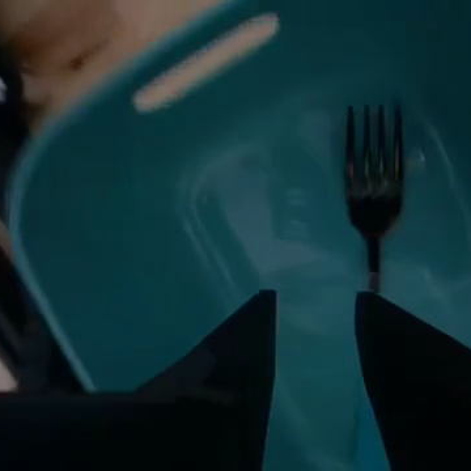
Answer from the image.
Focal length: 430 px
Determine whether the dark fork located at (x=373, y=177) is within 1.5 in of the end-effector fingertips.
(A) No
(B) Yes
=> A
